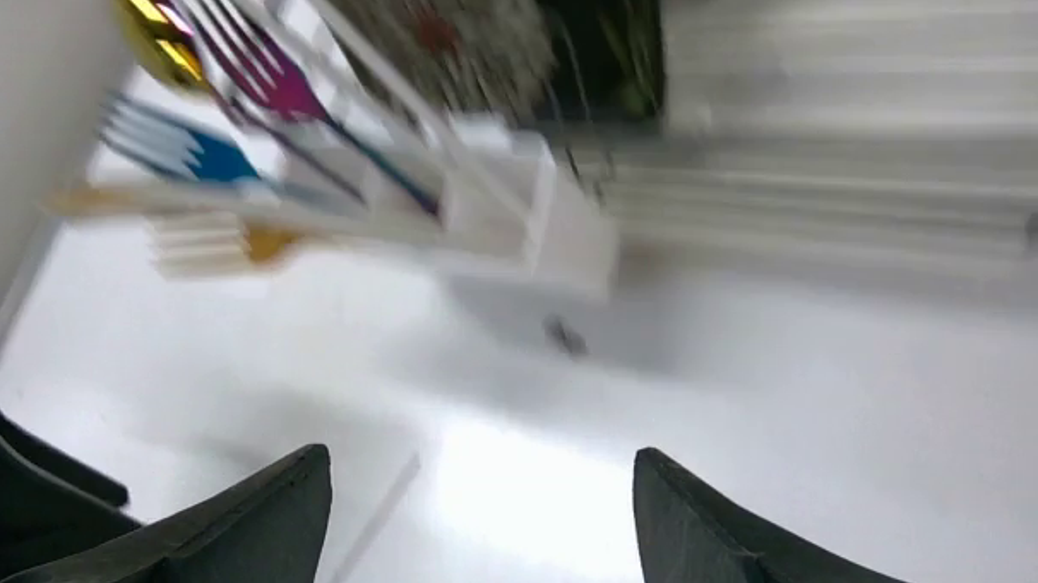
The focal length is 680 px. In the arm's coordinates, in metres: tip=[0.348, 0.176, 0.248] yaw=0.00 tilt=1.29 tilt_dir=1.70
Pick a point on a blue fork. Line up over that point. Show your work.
Blue fork: at (178, 150)
Where the gripper would land: (674, 571)
Error right in the image: about -0.135 m
Error up in the image: about 0.139 m
Image right, in the arm's axes = (cos(yaw), sin(yaw)) = (cos(0.00), sin(0.00)) = (1.000, 0.000)
Image up, in the arm's axes = (-sin(yaw), cos(yaw)) = (0.000, 1.000)
Move = error right * image right + error up * image up = -0.135 * (1.000, 0.000) + 0.139 * (0.000, 1.000) = (-0.135, 0.139) m
Goal = tip + move = (0.348, 0.176) + (-0.135, 0.139) = (0.213, 0.315) m
Distance to move = sqrt((-0.135)^2 + 0.139^2) = 0.194 m
Lined up before moving (within 0.02 m)? 0.194 >= 0.02, so no
